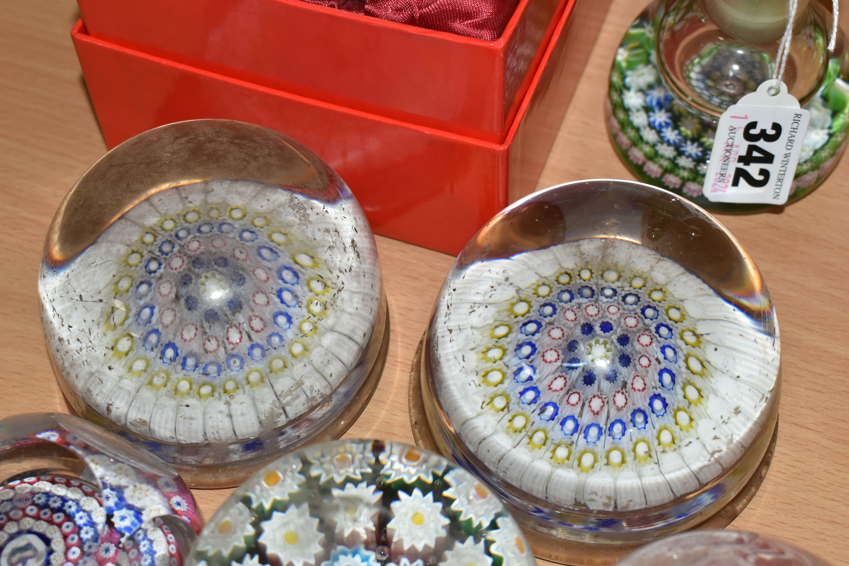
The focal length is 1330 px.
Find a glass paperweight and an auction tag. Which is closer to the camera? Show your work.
Glass paperweight: at (604, 363), depth ≈ 26.2 cm
Auction tag: at (756, 148), depth ≈ 31.0 cm
Depths: 26.2 < 31.0
Closer to the camera: glass paperweight
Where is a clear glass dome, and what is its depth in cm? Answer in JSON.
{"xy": [215, 296], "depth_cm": 27.1}
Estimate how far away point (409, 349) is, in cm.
31.5
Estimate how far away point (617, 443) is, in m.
0.259
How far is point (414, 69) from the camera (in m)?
0.283
